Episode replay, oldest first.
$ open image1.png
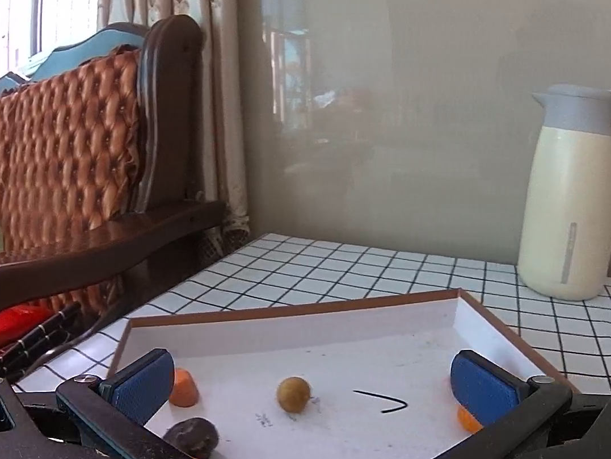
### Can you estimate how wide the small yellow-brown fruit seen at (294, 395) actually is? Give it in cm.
roughly 2.6 centimeters

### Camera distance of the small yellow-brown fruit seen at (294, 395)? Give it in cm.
Roughly 30.6 centimeters from the viewpoint.

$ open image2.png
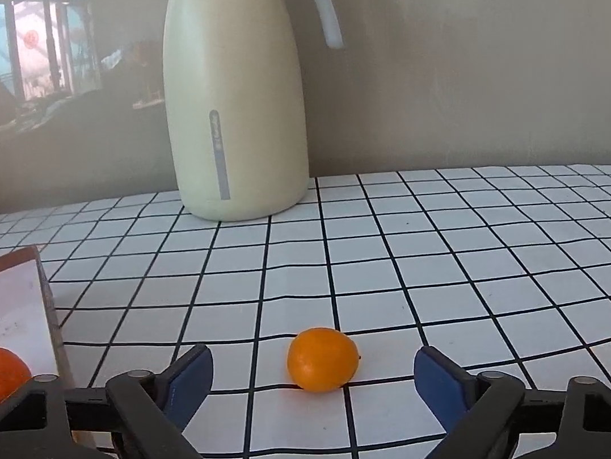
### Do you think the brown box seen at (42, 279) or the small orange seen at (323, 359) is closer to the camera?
I'd say the small orange.

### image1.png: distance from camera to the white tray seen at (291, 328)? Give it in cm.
39.3 centimeters from the camera.

